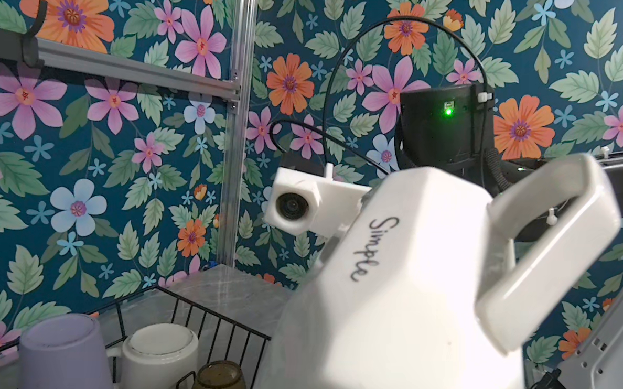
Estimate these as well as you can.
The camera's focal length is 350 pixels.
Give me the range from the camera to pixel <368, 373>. ~6.9 centimetres
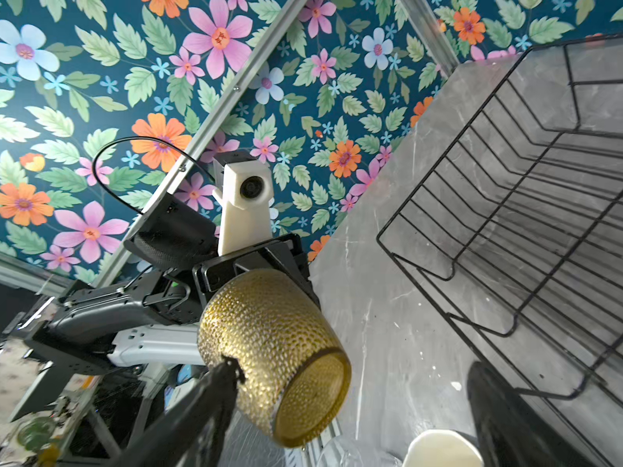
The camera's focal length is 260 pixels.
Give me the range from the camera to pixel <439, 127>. ~58.3 centimetres
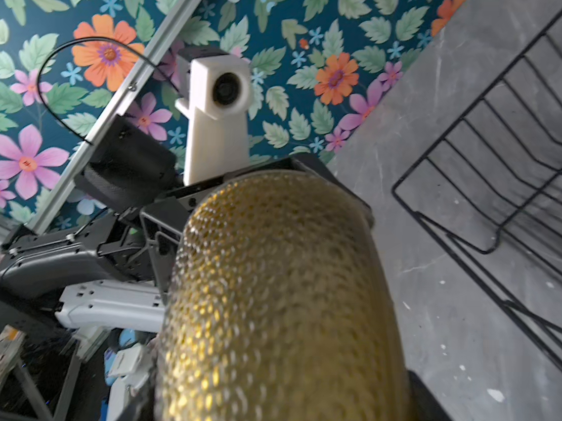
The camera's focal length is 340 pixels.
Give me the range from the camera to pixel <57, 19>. ~56.6 centimetres
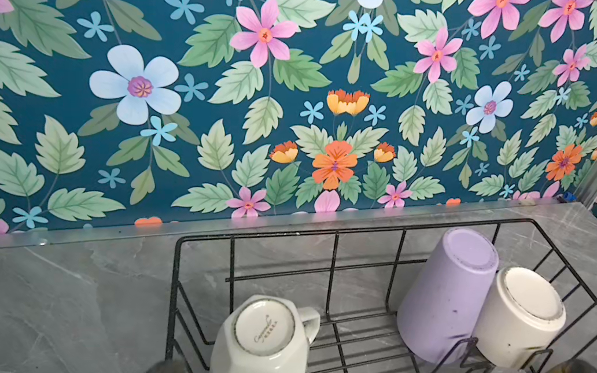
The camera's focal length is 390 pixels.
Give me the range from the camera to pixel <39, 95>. ~46.2 centimetres
